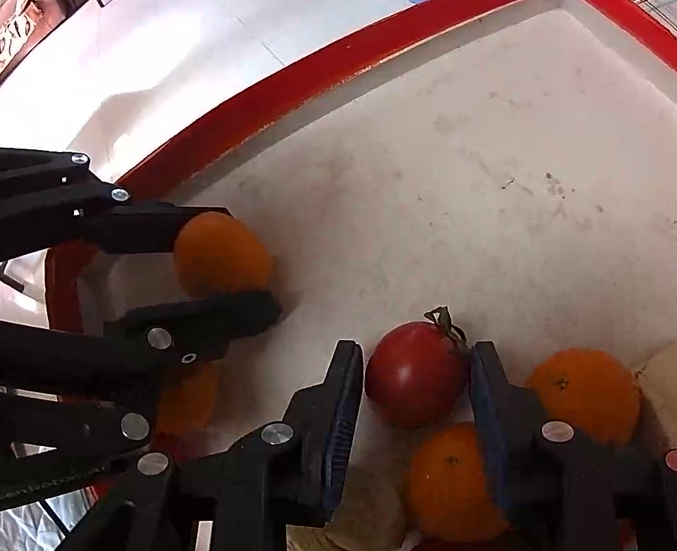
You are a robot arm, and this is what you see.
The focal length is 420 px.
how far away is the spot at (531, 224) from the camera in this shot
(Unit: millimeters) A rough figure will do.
141
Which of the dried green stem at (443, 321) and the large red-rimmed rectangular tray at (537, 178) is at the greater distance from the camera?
large red-rimmed rectangular tray
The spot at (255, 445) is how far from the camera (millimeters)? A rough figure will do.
80
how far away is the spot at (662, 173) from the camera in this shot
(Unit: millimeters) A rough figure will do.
132
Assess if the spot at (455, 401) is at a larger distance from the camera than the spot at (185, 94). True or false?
false
